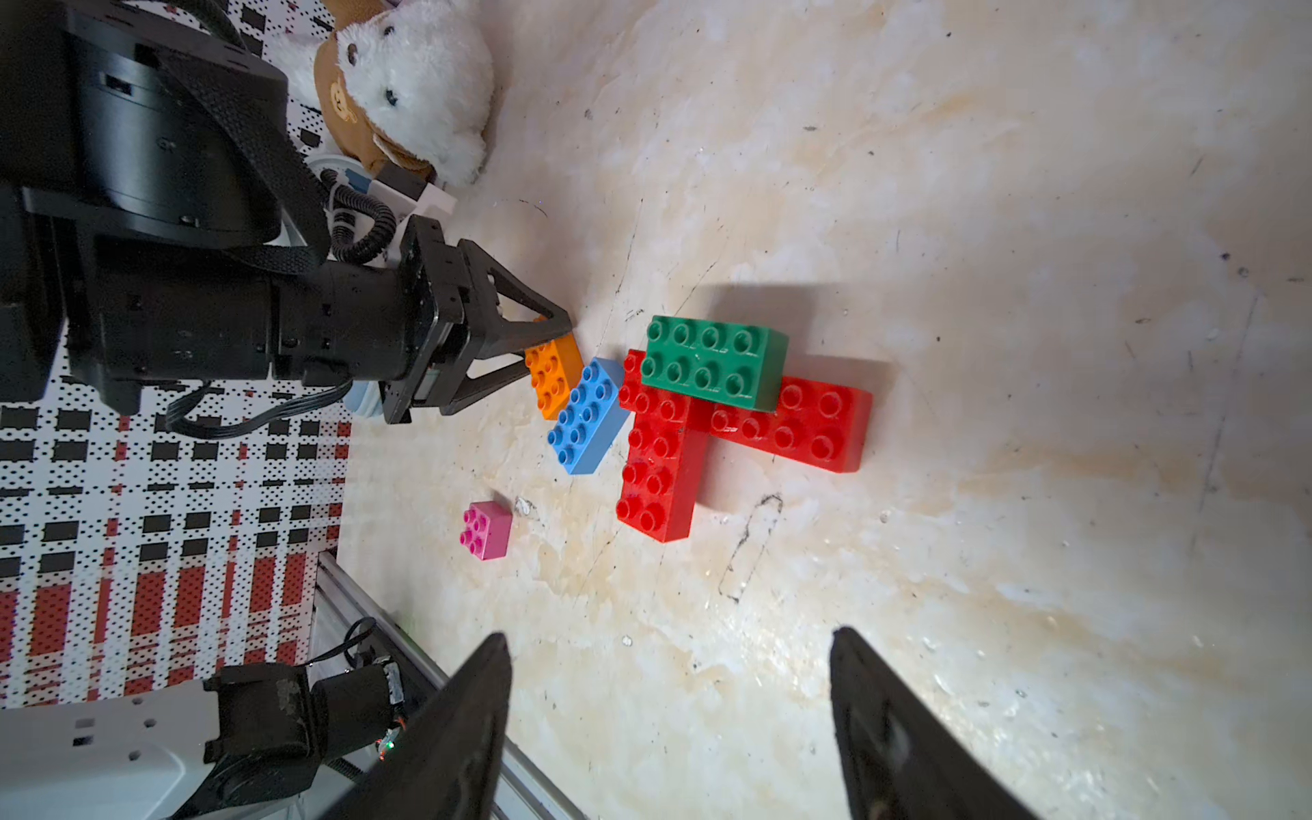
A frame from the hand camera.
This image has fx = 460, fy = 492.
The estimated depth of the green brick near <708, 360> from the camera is 19.9 centimeters.
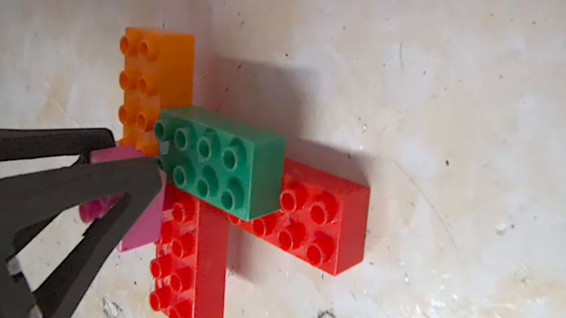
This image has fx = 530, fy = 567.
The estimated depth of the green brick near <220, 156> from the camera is 22.0 centimeters.
